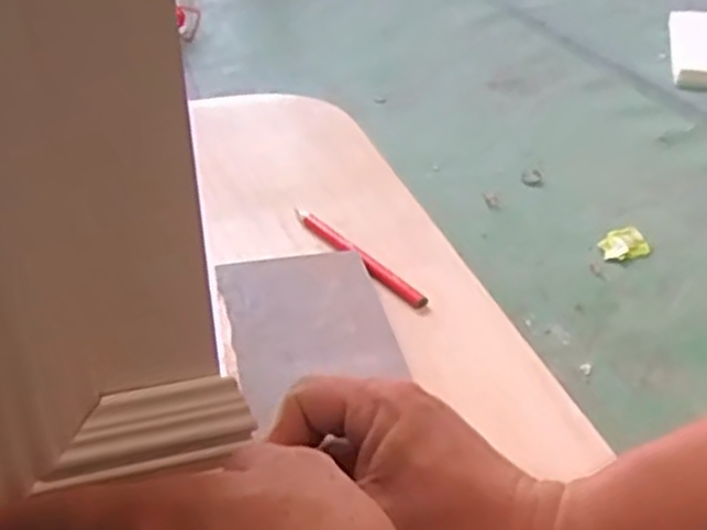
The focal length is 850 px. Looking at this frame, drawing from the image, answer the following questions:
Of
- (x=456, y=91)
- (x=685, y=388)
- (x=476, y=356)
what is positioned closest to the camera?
(x=476, y=356)

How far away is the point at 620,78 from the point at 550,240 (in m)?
0.655

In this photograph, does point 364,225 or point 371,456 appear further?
point 364,225

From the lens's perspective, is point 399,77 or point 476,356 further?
point 399,77

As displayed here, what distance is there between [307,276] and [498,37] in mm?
1337

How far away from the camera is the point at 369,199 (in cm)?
68.6

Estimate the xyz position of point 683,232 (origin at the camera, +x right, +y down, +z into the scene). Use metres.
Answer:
(0.393, -0.039, 1.003)

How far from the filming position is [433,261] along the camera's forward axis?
0.610 meters

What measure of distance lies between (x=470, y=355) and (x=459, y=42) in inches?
52.40

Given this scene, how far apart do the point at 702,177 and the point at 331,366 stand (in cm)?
84.5

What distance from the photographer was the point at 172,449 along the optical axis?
32.3 centimetres

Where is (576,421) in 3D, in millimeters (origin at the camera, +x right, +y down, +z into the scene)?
(117, 82, 444)

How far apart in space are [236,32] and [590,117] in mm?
837

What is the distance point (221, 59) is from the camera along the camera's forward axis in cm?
165.8

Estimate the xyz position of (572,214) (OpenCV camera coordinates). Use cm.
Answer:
(27.4, -6.3, 105.5)

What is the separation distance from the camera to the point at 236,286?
538 millimetres

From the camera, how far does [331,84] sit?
1516 mm

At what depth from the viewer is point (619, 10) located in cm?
199.8

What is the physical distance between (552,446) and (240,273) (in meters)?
0.230

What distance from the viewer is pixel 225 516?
0.251 metres

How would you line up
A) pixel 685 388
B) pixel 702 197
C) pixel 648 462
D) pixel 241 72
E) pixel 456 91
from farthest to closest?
pixel 241 72 > pixel 456 91 > pixel 702 197 > pixel 685 388 > pixel 648 462

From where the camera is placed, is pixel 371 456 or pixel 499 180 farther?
pixel 499 180

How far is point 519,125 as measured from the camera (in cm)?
130.3
